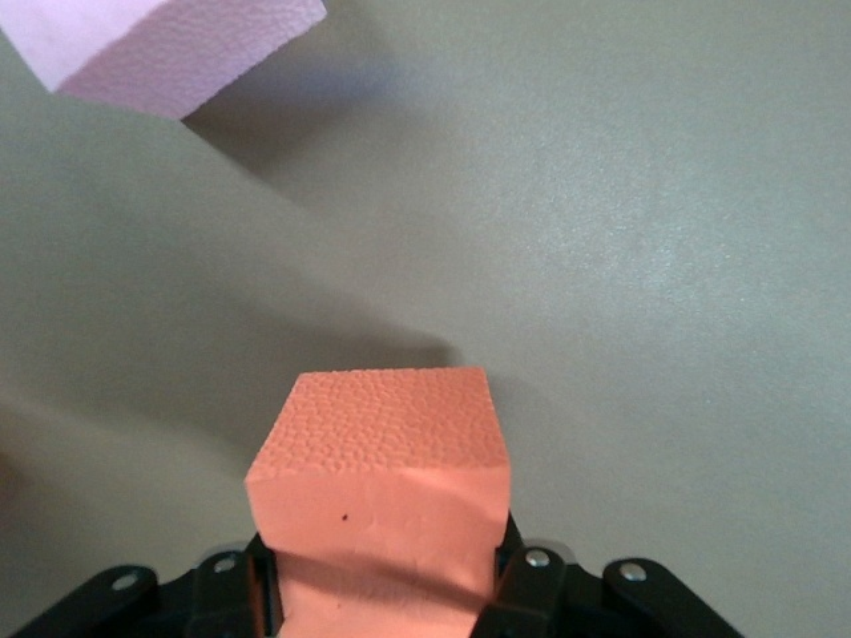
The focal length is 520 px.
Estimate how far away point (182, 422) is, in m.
0.20
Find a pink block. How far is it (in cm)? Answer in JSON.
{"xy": [149, 56], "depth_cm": 11.9}
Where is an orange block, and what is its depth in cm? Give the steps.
Location: (379, 479)
Opposite edges: (250, 503), (508, 503)
Apparent span = 508 - 250 = 258 px
True span ≈ 5.8 cm
Distance = focal length × true span / apparent span = 520 × 5.8 / 258 = 11.7 cm
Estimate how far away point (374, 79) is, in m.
0.16
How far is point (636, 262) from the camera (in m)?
0.18
